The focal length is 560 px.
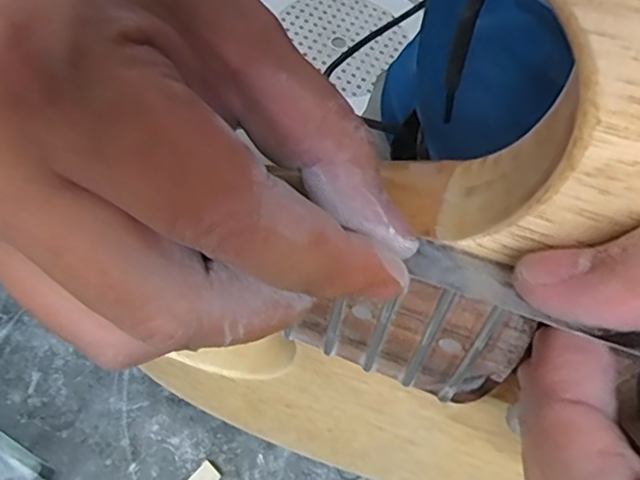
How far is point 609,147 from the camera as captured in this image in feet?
0.366

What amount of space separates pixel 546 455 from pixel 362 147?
68mm

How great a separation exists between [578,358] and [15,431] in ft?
0.846

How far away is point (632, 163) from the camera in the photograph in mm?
113

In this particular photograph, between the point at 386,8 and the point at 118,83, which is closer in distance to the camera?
the point at 118,83

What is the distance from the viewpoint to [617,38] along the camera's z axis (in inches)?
3.84

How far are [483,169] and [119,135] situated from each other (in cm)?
10.3

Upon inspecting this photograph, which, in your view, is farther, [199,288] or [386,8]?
[386,8]

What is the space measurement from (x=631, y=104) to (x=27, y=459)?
10.97 inches

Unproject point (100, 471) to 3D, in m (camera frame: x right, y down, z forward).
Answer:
(-0.107, 0.112, 0.260)

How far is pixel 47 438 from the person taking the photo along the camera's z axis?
26.4 cm

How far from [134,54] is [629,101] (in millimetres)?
85

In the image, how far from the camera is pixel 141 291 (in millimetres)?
99

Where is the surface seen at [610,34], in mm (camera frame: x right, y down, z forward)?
(46, -34, 97)

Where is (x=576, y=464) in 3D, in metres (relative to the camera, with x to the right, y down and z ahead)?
(0.042, 0.038, 0.103)

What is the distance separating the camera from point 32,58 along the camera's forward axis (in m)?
0.078

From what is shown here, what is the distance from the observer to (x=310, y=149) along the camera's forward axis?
0.395 ft

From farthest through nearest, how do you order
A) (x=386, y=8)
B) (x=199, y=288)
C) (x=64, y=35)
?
(x=386, y=8), (x=199, y=288), (x=64, y=35)

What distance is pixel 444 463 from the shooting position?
221 mm

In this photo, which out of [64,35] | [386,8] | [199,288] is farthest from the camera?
[386,8]

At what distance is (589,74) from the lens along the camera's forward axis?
0.104 m
